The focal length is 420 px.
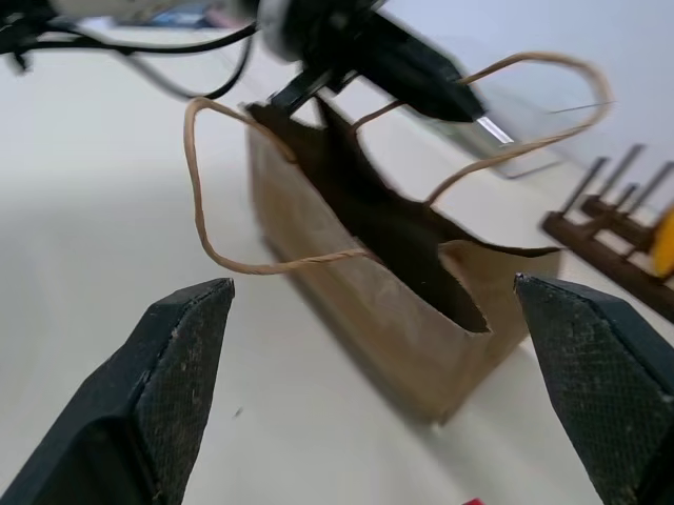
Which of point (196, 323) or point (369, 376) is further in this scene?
point (369, 376)

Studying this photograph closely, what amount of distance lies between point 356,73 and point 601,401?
0.203m

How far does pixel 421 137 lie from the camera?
59.9 centimetres

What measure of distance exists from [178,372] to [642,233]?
560 mm

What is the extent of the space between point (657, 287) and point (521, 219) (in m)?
0.148

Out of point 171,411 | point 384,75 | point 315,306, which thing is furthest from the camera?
point 315,306

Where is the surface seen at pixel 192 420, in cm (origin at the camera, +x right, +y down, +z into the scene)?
(-2.5, 3.1, 7.5)

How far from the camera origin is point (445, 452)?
0.778ft

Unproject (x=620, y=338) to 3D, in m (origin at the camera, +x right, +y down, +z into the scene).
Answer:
(0.048, 0.014, 0.068)

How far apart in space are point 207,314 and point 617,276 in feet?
1.497

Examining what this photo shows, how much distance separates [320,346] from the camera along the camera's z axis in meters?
0.278

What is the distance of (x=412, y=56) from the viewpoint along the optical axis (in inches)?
8.16

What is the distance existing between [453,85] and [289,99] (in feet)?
0.295

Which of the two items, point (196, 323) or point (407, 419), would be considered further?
point (407, 419)

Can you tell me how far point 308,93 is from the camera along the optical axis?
0.232 m

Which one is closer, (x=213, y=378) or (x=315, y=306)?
(x=213, y=378)

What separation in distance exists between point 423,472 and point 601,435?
0.181 meters

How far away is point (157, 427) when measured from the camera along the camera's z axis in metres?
0.062

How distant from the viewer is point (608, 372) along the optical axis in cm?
6.9

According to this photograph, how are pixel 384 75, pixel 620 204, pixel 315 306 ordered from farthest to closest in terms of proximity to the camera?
pixel 620 204
pixel 315 306
pixel 384 75

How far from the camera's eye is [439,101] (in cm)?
20.6

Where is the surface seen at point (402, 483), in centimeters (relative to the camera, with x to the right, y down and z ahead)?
(3.9, 12.5, 21.9)

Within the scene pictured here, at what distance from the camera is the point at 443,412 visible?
0.788 ft
